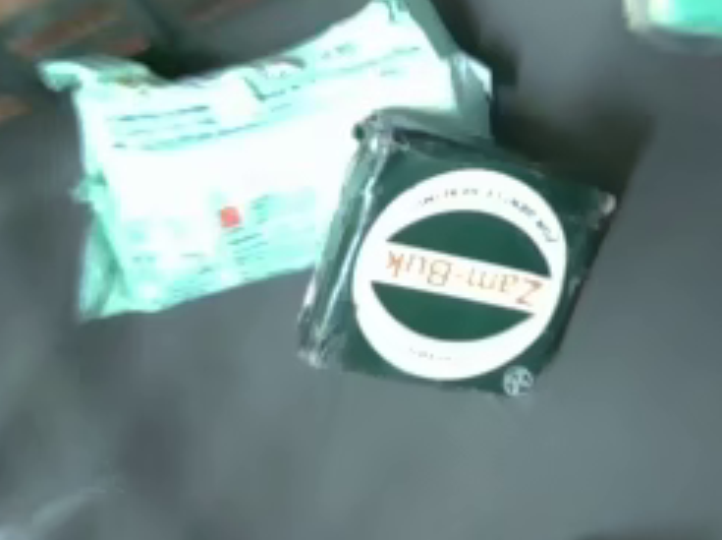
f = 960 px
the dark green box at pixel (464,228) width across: 2.5 inches
